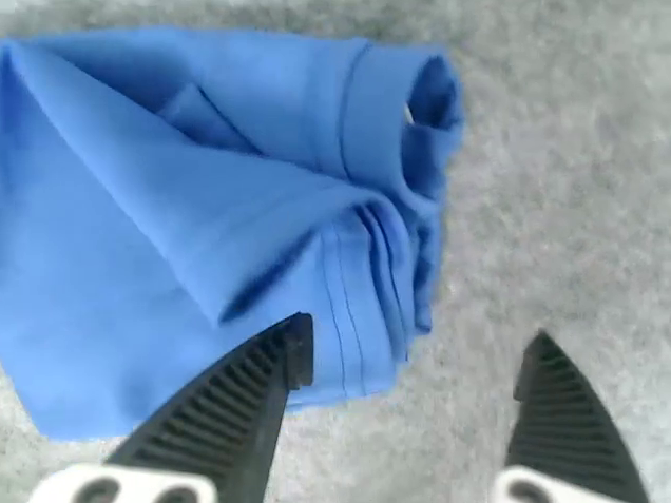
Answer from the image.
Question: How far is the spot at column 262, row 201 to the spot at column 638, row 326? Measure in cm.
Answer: 16.3 cm

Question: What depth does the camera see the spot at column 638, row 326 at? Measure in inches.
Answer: 7.6 in

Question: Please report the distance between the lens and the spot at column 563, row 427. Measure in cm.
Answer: 8.6 cm

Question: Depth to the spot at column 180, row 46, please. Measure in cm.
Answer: 14.2 cm

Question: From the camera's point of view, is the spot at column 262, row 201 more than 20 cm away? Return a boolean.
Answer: false

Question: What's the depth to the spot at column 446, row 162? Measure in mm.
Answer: 167 mm

